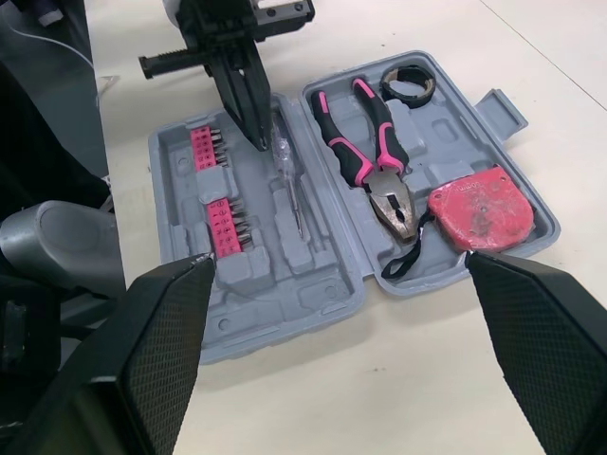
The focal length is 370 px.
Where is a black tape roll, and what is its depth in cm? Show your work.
Location: (415, 75)
Edges: (382, 77), (434, 92)
Size in the image = √((434 − 382)² + (92 − 77)²) = 54 px
Actual size ≈ 4.5 cm
Depth = focal length × actual size ÷ size in the image = 370 × 4.5 ÷ 54 = 30.8 cm
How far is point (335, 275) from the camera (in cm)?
24.0
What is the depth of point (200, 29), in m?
0.235
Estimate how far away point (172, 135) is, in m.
0.309
